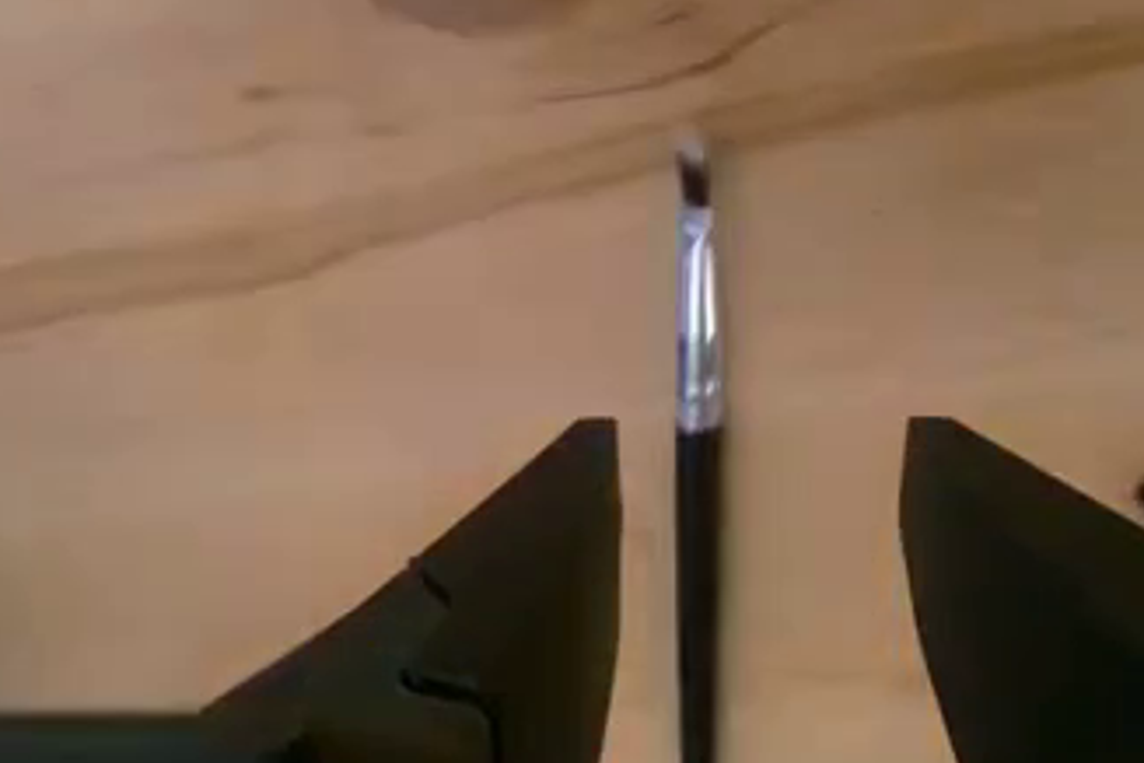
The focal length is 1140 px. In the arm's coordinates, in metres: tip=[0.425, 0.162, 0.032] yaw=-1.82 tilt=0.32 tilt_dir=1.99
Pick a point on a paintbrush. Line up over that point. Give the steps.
Paintbrush: pixel (694, 421)
Going straight down, the gripper lands at: (830, 275)
Gap right in the image ≈ -0.016 m
Gap up in the image ≈ -0.024 m
Image right, in the arm's axes = (cos(yaw), sin(yaw)) = (cos(-1.82), sin(-1.82)) = (-0.247, -0.969)
Image up, in the arm's axes = (-sin(yaw), cos(yaw)) = (0.969, -0.247)
Move = gap right × image right + gap up × image up = -0.016 × (-0.247, -0.969) + (-0.024) × (0.969, -0.247) = (-0.019, 0.021) m
New position = tip + move = (0.425, 0.162) + (-0.019, 0.021) = (0.406, 0.183) m
Length of the move = √((-0.019)² + 0.021²) = 0.028 m
Lined up before the move (within 0.02 m)? 0.028 ≥ 0.02, so no
